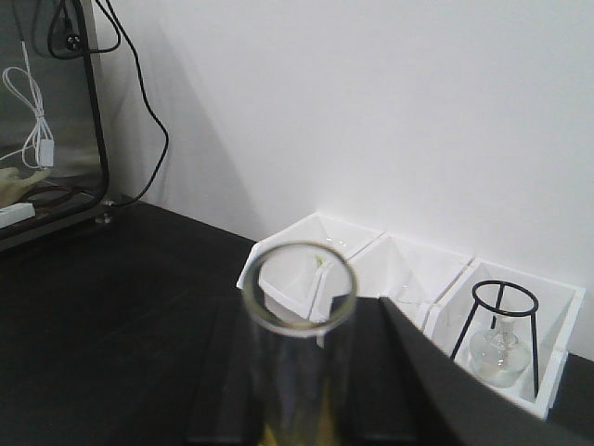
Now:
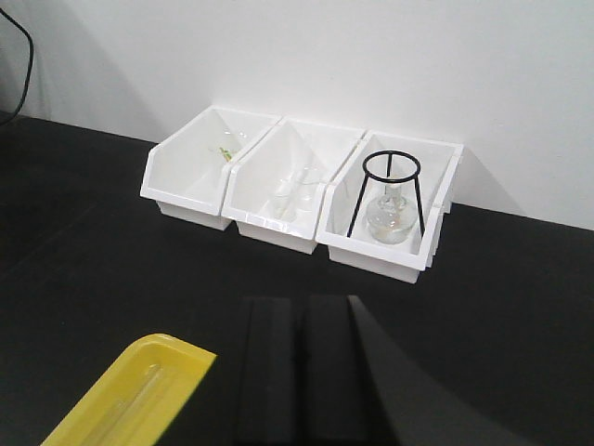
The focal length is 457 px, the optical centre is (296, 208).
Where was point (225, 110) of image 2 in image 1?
[329, 218]
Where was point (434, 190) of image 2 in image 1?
[551, 334]
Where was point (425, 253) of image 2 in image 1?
[544, 401]
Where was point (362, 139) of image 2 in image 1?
[469, 266]
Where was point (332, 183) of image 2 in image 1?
[437, 305]
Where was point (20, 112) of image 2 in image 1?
[141, 198]
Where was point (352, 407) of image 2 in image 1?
on the gripper
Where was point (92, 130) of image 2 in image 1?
[199, 221]
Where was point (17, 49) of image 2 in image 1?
[152, 141]
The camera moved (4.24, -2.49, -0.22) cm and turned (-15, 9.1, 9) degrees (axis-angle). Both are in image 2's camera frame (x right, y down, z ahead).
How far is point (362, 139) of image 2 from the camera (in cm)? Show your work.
Match in image 1: (469, 266)
Lens distortion: small
Without the rotation = (469, 266) rotated by (15, -9.1, -9) degrees = (388, 125)
Shift in x = 388 - 362 = 26 px
Pixels from centre = 388 - 296 = 92 px
Depth = (focal length · move right - pixels from centre · move ahead) / shift = (457 · 4.24 - 92 · (-0.22)) / 26 = (1937.68 - (-20.24)) / 26 = 1957.92 / 26 = 75.3 cm
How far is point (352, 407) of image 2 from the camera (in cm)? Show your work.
Match in image 1: it moves with the camera, so can't triangulate
Estimated depth ≈ 8.1 cm
